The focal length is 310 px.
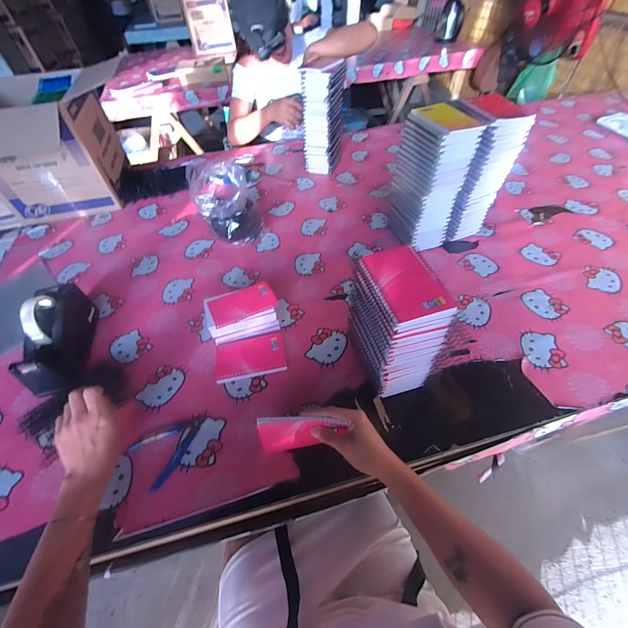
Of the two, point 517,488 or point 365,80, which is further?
point 365,80

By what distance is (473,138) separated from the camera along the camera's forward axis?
1.938 feet

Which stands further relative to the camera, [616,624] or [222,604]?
[616,624]

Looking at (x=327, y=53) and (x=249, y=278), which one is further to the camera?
(x=327, y=53)

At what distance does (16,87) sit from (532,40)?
2.481 m

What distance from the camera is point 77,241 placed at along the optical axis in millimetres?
905

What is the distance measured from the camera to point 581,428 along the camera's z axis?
1191 mm

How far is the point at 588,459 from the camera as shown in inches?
51.22

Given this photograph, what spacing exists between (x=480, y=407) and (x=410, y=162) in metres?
0.521

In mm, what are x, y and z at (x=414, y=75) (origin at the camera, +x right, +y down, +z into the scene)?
(713, -1682, 2186)

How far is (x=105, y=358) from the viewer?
61.7cm

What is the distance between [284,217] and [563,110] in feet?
4.584

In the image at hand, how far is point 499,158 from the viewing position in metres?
0.650

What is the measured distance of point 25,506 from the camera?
46.1 centimetres

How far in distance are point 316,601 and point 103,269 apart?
858 millimetres

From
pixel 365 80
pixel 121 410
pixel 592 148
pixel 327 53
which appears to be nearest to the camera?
pixel 121 410

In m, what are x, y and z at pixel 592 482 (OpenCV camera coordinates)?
(1.126, 0.684, 1.254)

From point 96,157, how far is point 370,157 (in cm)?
88.5

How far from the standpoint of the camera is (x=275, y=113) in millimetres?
1070

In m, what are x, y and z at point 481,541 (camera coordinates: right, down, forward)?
(0.206, 0.279, 0.381)

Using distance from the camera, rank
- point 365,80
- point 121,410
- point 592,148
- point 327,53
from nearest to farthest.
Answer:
point 121,410, point 327,53, point 592,148, point 365,80

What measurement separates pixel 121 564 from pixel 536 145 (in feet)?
5.234

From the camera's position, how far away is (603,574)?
1.094 m
